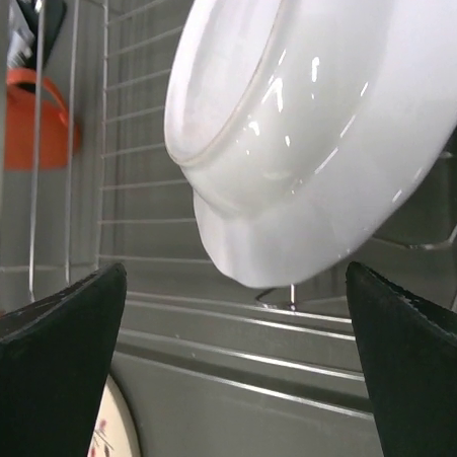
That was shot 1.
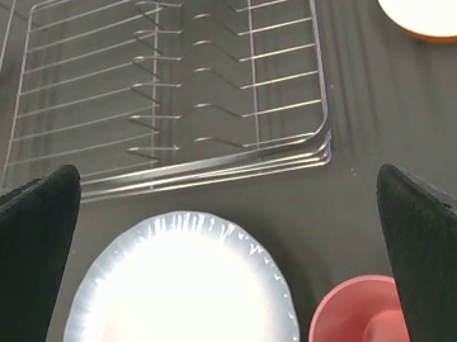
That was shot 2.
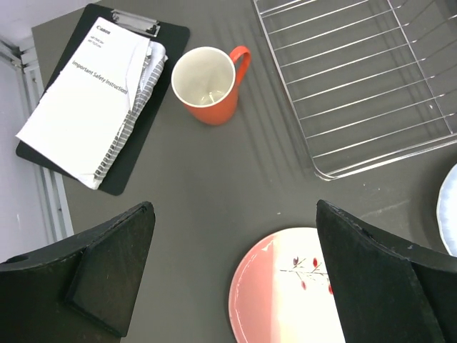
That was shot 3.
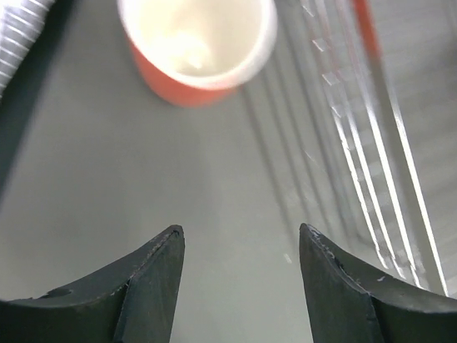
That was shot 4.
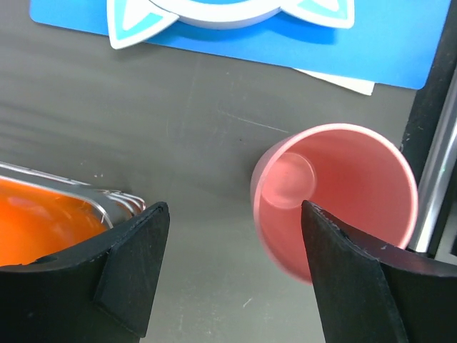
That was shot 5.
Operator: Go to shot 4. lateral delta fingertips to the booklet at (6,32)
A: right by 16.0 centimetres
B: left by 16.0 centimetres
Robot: B
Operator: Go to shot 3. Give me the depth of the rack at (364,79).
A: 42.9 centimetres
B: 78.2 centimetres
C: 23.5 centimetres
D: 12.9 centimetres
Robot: A
